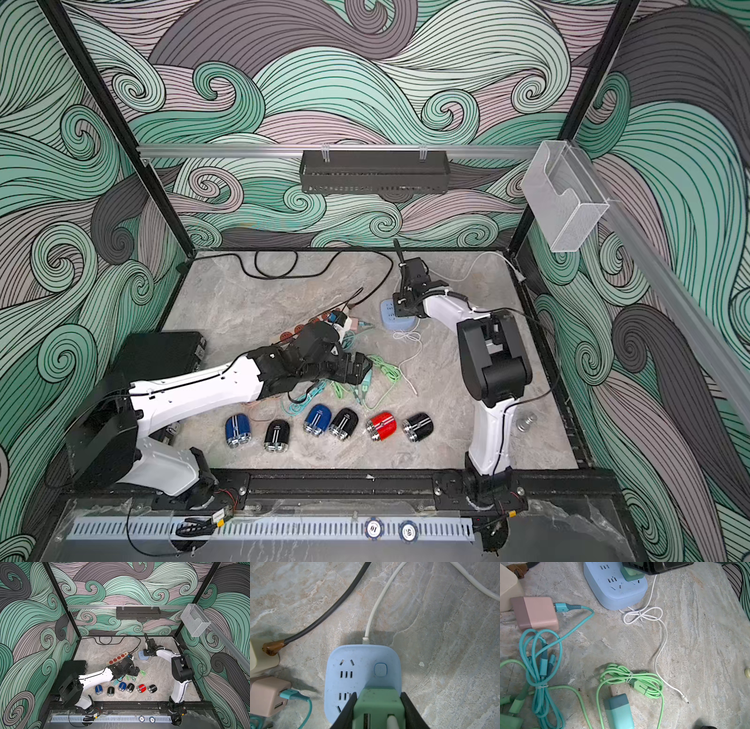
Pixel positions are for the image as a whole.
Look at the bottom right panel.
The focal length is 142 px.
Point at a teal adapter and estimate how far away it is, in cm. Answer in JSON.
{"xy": [619, 715], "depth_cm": 18.3}
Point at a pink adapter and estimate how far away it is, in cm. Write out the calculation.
Pixel: (535, 612)
Opposite edges: (534, 596), (534, 629)
Apparent size = 629 - 596 = 33 px
True size: about 4.2 cm
Distance from the camera = focal length * true size / apparent size = 142 * 4.2 / 33 = 18.1 cm
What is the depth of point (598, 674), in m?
0.23
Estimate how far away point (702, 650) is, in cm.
32.8
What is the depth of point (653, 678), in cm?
24.2
